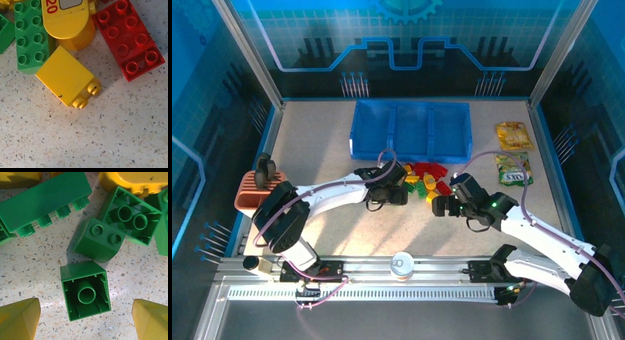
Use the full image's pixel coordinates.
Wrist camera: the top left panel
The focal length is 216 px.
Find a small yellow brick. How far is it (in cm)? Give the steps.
Location: (67, 77)
Edge pixels: (47, 59), (88, 98)
Size in pixels = sqrt((88 - 47)**2 + (98 - 59)**2) = 57 px
True size ~ 4.7 cm
Depth = focal length * true size / size in pixels = 216 * 4.7 / 57 = 17.8 cm
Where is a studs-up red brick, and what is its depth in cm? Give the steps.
Location: (128, 38)
Edge pixels: (109, 5), (146, 71)
Size in pixels = sqrt((146 - 109)**2 + (71 - 5)**2) = 76 px
True size ~ 6.2 cm
Depth = focal length * true size / size in pixels = 216 * 6.2 / 76 = 17.6 cm
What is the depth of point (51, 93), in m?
0.202
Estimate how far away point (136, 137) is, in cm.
18.1
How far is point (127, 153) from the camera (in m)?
0.182
